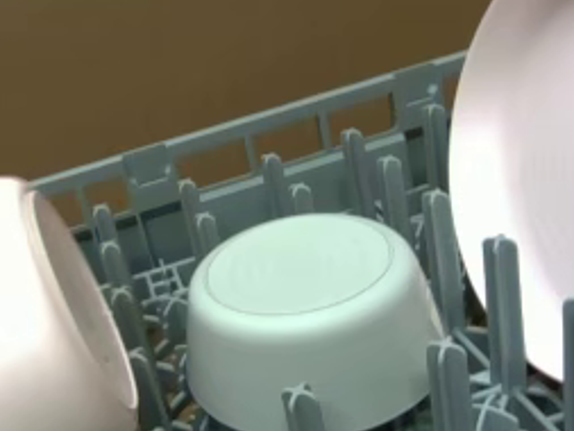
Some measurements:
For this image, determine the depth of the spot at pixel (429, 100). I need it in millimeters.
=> 514 mm
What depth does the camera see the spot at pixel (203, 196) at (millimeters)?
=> 482 mm
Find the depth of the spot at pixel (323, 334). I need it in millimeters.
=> 280 mm
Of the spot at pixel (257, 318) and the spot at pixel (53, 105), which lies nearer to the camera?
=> The spot at pixel (257, 318)
